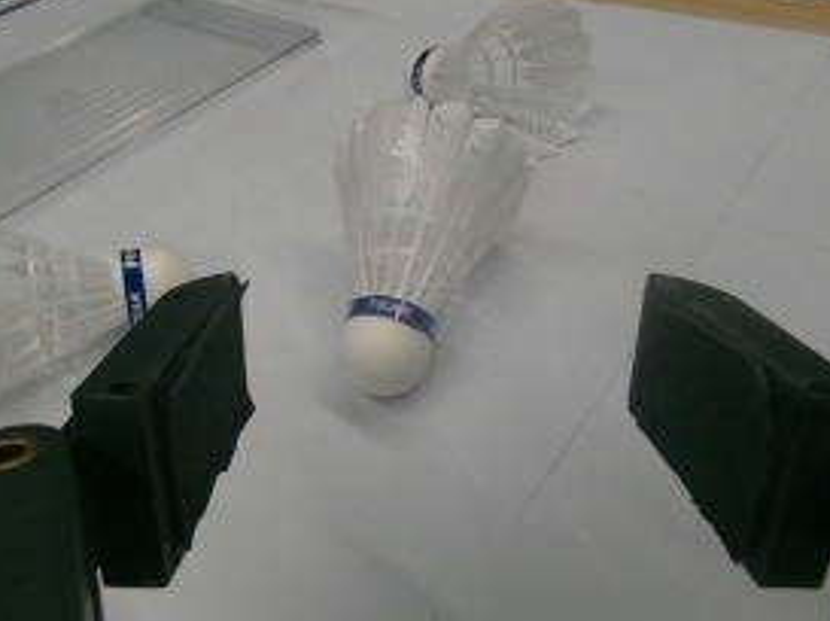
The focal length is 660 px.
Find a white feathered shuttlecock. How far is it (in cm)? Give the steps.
Location: (430, 175)
Endpoints: (344, 326), (468, 110)
Span in the image = √((468 - 344)² + (326 - 110)²) = 249 px
True span ≈ 7.0 cm
Distance = focal length · true span / span in the image = 660 · 7.0 / 249 = 18.6 cm
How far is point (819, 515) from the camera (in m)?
0.070
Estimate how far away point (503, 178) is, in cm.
19.3
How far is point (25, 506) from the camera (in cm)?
6.0
